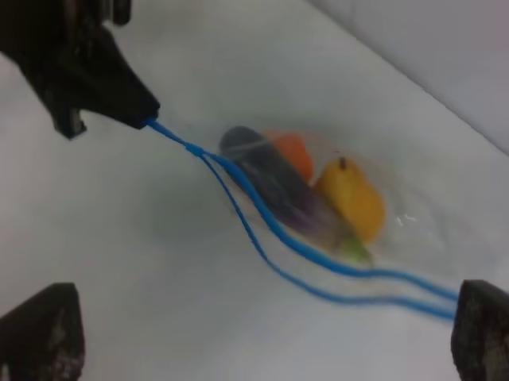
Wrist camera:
**Question:** How far is the yellow fruit located at (350, 199) displaced sideways from the gripper fingers?
**Answer:** right by 9.2 centimetres

**Question:** Please say whether the dark eggplant located at (270, 178) lies to the right of the robot's hand. (yes/no)
**Answer:** yes

**Question:** Advance the TCP 60 centimetres along its approach direction: would it remain short of the yellow fruit located at (350, 199)? (yes/no)
**Answer:** no

